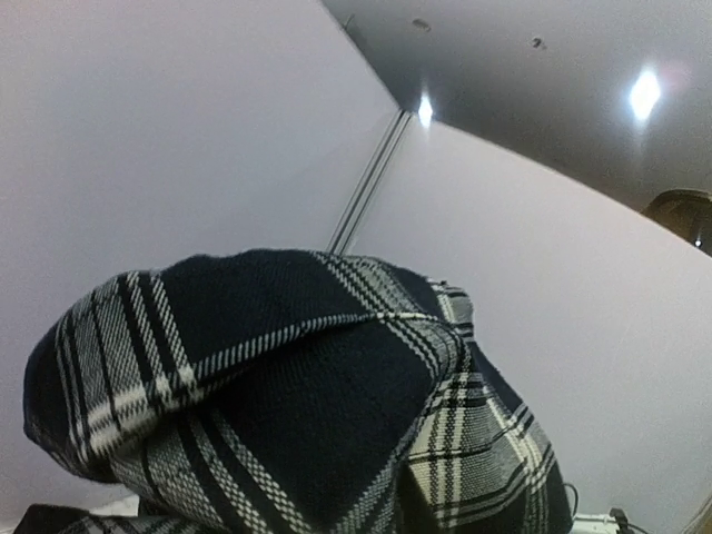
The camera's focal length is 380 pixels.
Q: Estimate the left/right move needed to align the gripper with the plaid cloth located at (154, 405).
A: Left by 4.5 cm.
